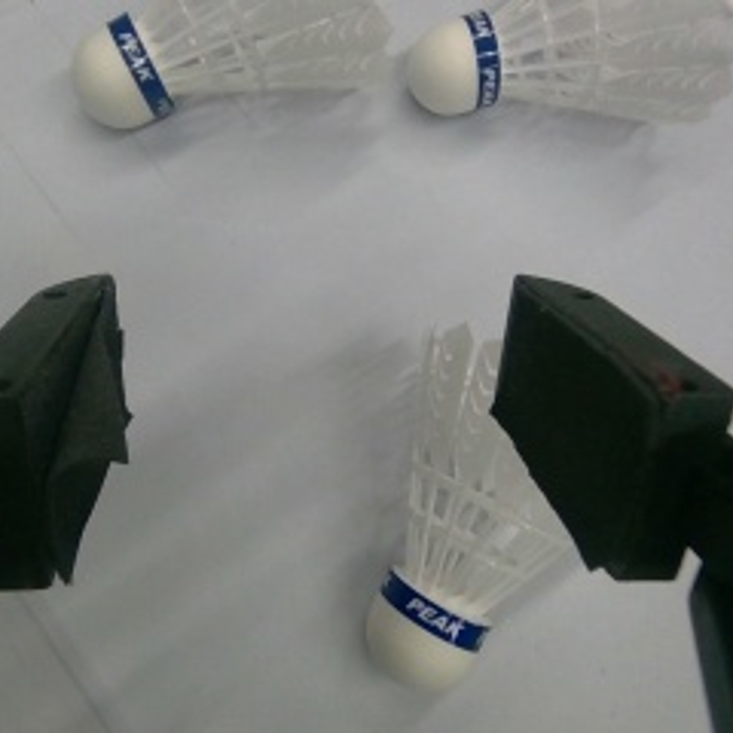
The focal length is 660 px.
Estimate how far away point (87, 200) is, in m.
0.182
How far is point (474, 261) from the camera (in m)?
0.191
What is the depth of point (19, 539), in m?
0.078
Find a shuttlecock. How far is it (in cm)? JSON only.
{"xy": [630, 59], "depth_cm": 17.3}
